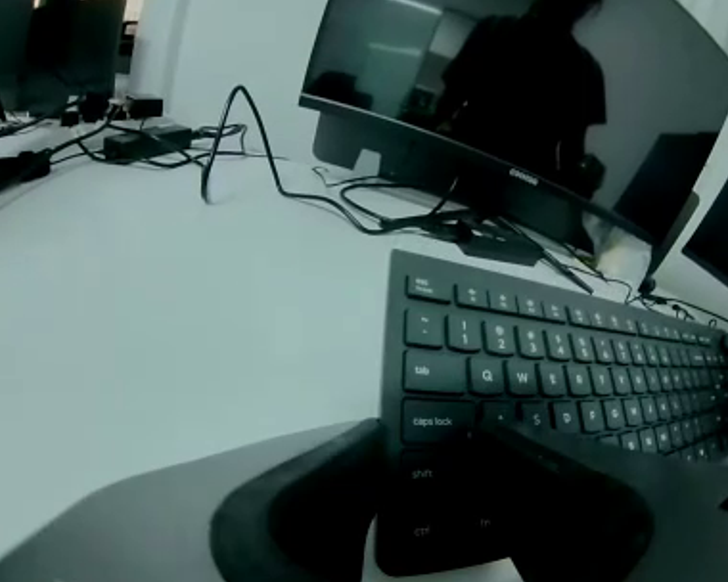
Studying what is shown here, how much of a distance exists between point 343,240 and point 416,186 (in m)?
0.24

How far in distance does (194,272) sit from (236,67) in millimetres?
510

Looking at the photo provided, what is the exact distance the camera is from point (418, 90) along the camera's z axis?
29.9 centimetres

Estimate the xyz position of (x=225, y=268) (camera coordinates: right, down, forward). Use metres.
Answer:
(-0.103, -0.016, 0.210)

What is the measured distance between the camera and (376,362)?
171mm

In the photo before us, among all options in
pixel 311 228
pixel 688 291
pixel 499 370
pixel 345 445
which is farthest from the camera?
pixel 688 291

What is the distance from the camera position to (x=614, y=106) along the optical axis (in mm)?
253

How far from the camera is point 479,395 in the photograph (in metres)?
0.10

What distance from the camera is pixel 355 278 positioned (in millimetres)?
241

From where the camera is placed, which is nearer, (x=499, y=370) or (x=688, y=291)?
(x=499, y=370)

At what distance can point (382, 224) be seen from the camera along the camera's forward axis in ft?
1.10

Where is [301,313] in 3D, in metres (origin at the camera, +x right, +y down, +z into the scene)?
(-0.041, 0.014, 0.192)

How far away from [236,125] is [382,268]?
1.527 feet

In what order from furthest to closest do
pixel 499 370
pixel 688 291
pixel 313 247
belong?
pixel 688 291 > pixel 313 247 > pixel 499 370

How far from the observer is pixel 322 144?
0.44 metres

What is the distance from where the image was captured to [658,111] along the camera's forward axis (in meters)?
0.23

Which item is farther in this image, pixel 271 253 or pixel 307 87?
pixel 307 87

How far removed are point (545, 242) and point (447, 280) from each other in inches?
18.70

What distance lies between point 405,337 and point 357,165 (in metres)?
0.42

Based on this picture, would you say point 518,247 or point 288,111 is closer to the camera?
point 518,247

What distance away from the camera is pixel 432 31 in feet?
0.85

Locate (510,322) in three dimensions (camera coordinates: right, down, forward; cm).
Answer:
(5.8, 1.3, 10.4)

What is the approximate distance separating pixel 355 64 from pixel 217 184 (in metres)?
0.22
